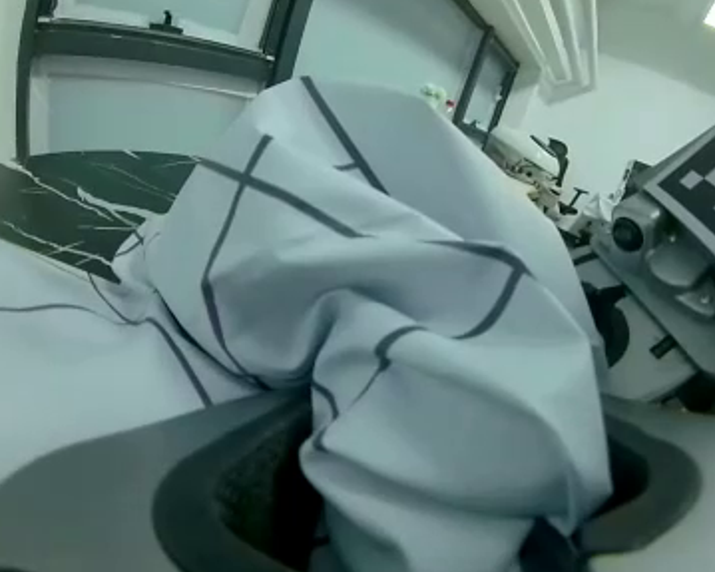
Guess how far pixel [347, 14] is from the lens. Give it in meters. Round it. About 1.06m
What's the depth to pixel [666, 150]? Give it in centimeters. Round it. About 205cm
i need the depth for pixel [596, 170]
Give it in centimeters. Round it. About 269cm
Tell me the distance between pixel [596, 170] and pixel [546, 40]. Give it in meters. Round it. About 1.76m
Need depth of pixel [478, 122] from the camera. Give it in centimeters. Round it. About 248cm
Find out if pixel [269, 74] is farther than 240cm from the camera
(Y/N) N
